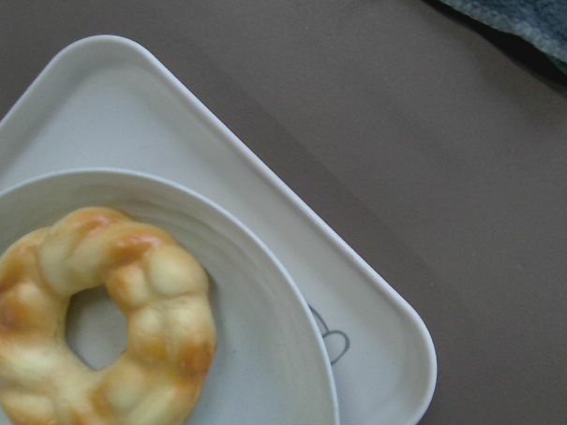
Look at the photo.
**Question:** Calculate the distance from pixel x=193, y=325 to pixel x=352, y=241. I need it in mm. Leave out the unit.
**Answer:** 75

**Question:** What's the distance to pixel x=235, y=229 from the camera position? I need it in mm. Leave out the unit.
**Answer:** 176

**Question:** If I'm looking through this camera, how far away is pixel x=484, y=191? I need it in mm. Leave out the unit.
**Answer:** 179

**Question:** How far is pixel x=299, y=366 from me, looking through this camera? I need it in mm. Leave out the unit.
**Answer:** 173

**Question:** Between pixel x=193, y=325 and pixel x=352, y=241, which is further from where the shot was taken?
**Answer:** pixel x=352, y=241

